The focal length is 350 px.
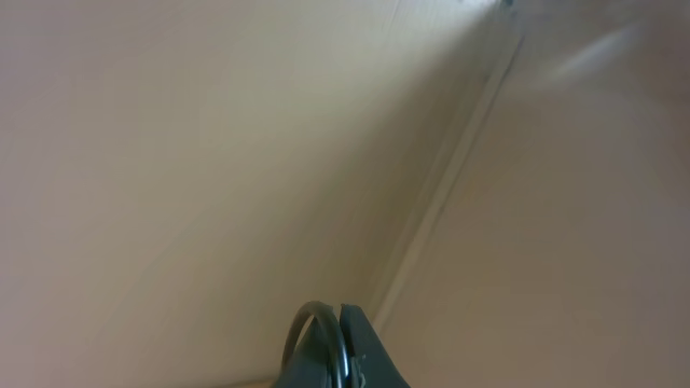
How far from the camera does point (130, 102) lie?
37.5cm

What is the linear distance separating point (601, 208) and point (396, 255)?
34.5cm

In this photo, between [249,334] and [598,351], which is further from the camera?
[249,334]

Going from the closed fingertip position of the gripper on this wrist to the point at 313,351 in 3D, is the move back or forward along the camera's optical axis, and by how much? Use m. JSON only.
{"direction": "back", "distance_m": 0.029}

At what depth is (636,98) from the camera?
40.6 cm

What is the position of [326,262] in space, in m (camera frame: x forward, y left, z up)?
(0.610, 0.027, -0.120)

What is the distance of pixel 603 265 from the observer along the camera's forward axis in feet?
1.350

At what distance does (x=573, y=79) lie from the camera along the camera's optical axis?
46.6cm

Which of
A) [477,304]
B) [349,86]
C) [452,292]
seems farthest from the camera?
[452,292]

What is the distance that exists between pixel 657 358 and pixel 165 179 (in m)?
0.582

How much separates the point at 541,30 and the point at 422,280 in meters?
0.444

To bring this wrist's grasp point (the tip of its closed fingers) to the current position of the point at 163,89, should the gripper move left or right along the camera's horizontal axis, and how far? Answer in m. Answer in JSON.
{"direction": "left", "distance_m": 0.196}

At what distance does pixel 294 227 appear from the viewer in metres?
0.549

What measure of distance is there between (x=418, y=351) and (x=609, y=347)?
29.8 cm

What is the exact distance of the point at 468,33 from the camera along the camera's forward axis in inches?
21.50

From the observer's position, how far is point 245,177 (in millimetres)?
477

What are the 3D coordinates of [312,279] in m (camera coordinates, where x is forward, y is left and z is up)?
(0.612, 0.051, -0.151)

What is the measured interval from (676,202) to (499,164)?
0.698ft

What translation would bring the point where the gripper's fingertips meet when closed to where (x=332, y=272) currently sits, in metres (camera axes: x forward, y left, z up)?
(0.532, 0.015, -0.106)

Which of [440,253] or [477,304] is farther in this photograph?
[440,253]

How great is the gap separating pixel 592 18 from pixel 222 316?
2.232 ft

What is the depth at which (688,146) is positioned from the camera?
1.197 feet

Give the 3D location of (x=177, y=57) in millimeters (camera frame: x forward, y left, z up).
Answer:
(374, 177, 147)

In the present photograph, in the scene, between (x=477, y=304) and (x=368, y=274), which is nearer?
(x=477, y=304)

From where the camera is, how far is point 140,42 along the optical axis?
354mm

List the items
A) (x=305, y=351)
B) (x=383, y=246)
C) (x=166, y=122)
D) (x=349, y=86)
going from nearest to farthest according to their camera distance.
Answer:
(x=305, y=351) → (x=166, y=122) → (x=349, y=86) → (x=383, y=246)

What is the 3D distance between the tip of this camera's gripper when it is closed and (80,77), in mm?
390
